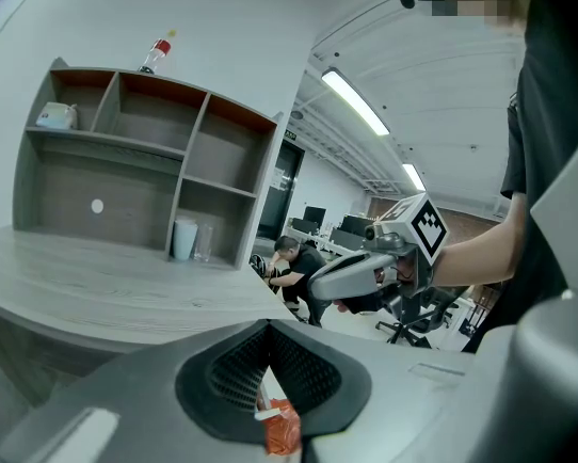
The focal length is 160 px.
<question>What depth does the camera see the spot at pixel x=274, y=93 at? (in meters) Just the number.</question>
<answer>0.606</answer>
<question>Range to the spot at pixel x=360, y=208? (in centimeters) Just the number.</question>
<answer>526.7</answer>
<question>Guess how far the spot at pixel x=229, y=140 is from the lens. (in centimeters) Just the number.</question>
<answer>55.9</answer>
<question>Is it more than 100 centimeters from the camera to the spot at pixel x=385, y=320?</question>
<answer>Yes</answer>
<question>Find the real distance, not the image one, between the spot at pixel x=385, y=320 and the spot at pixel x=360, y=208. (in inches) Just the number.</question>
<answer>155.3</answer>
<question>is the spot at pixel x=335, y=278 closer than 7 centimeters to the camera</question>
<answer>No</answer>
